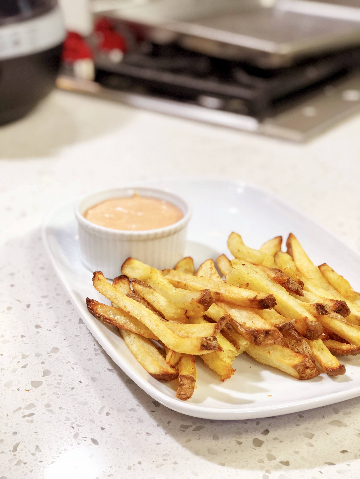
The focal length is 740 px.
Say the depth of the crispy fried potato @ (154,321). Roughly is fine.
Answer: about 44 centimeters
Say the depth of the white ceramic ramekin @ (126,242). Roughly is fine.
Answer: about 52 centimeters
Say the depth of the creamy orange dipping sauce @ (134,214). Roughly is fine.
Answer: about 55 centimeters
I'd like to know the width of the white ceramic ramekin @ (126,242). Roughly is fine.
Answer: about 8 centimeters
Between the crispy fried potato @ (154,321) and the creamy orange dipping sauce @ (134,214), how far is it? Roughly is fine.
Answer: about 13 centimeters
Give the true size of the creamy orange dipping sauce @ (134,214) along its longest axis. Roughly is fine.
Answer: about 7 centimeters
